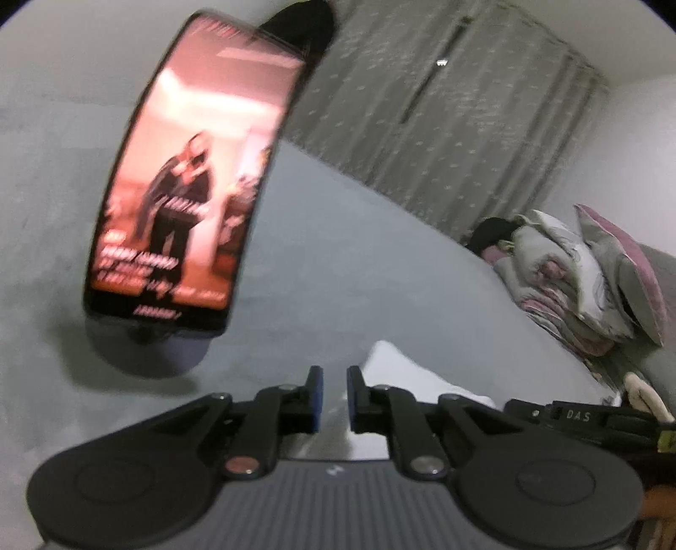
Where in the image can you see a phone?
(177, 178)

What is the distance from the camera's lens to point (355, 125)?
2191 mm

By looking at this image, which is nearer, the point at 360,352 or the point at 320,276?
the point at 360,352

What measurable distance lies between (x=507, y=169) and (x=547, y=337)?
1849 millimetres

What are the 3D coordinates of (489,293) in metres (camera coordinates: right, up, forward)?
(0.433, 0.005, 0.817)

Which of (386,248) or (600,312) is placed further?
(600,312)

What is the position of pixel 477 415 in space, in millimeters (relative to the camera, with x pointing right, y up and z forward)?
(43, -36, 84)

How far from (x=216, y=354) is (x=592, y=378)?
1123mm

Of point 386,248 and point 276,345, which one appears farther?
point 386,248

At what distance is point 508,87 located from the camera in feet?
6.029

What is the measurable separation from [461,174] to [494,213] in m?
0.414

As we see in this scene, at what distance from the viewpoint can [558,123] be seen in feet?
6.068

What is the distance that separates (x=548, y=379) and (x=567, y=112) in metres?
2.665

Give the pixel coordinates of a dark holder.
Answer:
[148, 351]

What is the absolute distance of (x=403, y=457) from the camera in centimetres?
6.3

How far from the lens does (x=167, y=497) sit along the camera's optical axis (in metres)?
0.045

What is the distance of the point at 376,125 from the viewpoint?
7.103 ft

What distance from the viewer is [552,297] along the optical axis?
0.952 metres

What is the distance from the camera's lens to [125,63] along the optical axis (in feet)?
3.215
